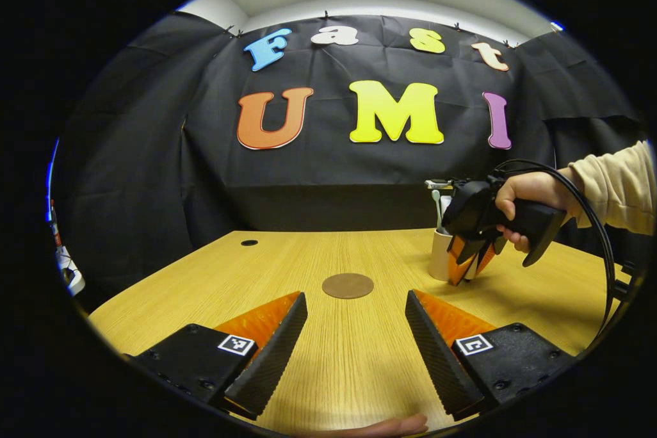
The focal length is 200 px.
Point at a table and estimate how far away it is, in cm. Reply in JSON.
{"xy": [273, 265], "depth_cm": 40.6}
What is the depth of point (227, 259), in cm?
41.0
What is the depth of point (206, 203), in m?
0.598
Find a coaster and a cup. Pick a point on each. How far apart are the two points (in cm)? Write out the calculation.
Coaster: pixel (348, 285), depth ≈ 33.5 cm
Cup: pixel (439, 259), depth ≈ 33.3 cm
Gap in the image plane ≈ 16.9 cm
Depth gap = 33.5 - 33.3 = 0.2 cm
Straight-line distance = √(gap in the image plane² + depth gap²) = √(16.9² + 0.2²) = 16.9 cm
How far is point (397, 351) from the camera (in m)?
0.178
